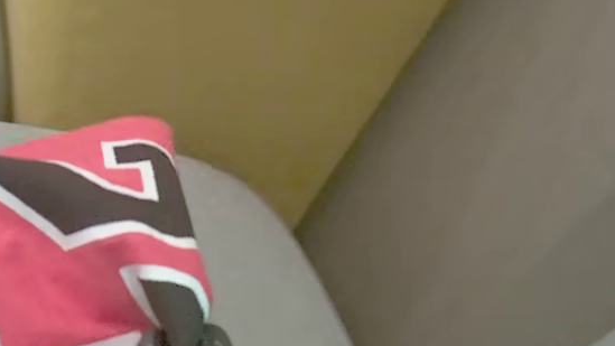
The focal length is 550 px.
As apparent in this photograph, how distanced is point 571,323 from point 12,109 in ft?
1.75

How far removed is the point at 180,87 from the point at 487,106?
22.3cm

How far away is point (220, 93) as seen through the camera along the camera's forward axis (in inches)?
17.51

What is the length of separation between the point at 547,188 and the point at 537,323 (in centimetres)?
16.9

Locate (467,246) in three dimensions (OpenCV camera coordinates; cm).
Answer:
(12.0, 5.8, 45.8)

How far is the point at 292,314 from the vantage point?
1.043 feet

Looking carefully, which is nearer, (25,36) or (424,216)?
(25,36)

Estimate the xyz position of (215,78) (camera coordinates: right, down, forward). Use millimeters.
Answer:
(-70, -70, 436)

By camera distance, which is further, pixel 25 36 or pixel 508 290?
pixel 508 290

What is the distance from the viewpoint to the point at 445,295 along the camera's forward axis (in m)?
0.47

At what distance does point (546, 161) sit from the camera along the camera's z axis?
16.60 inches

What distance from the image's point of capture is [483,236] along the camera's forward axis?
451 mm

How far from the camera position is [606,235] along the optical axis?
1.474 ft

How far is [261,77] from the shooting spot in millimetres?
453

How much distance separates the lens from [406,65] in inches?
20.04

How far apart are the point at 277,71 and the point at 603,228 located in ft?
0.85

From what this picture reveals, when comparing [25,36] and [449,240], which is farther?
[449,240]

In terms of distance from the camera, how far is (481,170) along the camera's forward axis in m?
0.46

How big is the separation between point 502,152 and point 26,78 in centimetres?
35.2

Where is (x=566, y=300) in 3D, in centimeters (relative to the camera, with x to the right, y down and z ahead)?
(21.6, 11.0, 51.2)

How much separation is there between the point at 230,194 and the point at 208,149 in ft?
0.26
